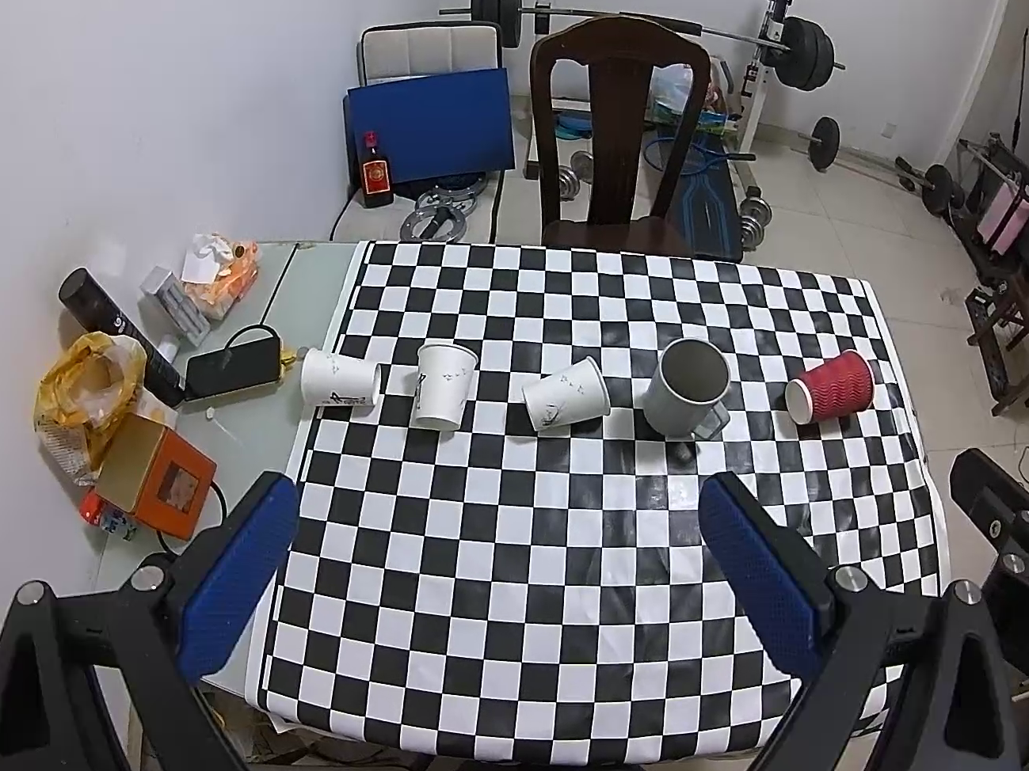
As the camera sees it, how much left or right, up or down, and forward or back does the checkered cloth at <489, 590> need to travel to get to the white paper cup at <445, 365>? Answer: Left by 5.0 cm, then up by 23.1 cm, then forward by 8.9 cm.
Measured against the white paper cup at <445, 365>, does the red ribbed cup at <841, 387> sit left or right in the frame? Answer: Right.
Would a finger opening of 5 cm be too small for the white paper cup at <445, 365>? Answer: Yes.
